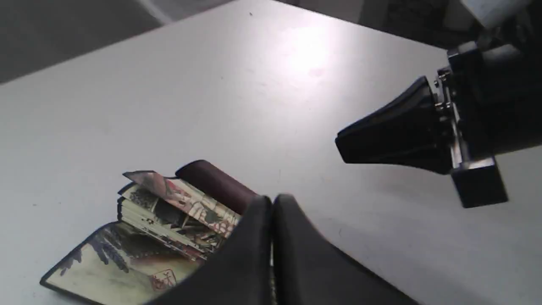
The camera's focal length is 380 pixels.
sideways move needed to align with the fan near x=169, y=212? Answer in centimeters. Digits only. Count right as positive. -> -7
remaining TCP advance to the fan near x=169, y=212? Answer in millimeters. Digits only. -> 115
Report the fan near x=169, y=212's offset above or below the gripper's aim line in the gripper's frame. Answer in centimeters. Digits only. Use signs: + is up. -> -7
